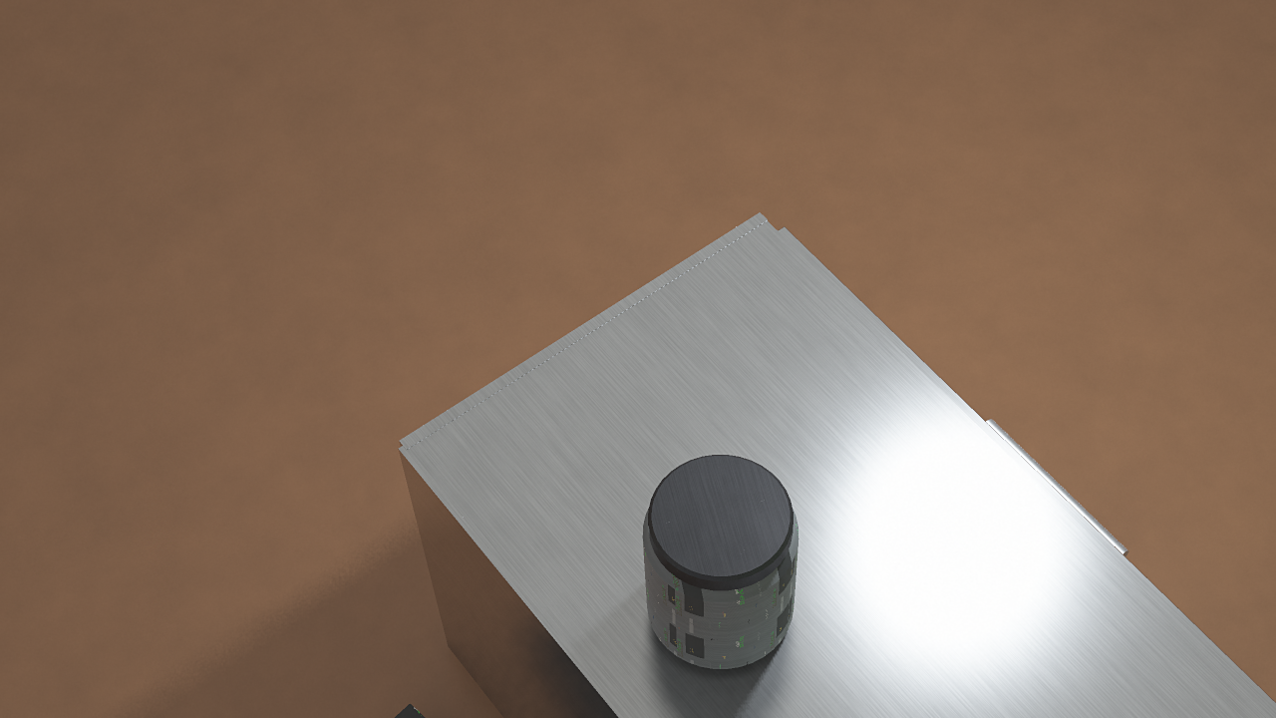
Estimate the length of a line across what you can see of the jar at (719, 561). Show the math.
True size ≈ 8.4 cm
Edges: (644, 561), (797, 561)
Size in the image = 797 − 644 = 153 px
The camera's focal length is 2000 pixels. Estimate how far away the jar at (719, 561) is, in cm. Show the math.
Distance from the camera = focal length × true size / size in the image = 2000 × 8.4 / 153 = 109.8 cm
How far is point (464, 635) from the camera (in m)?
1.414
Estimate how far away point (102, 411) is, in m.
1.620
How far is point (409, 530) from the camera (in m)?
1.549
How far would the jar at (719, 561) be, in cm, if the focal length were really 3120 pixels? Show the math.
Distance from the camera = focal length × true size / size in the image = 3120 × 8.4 / 153 = 171.3 cm
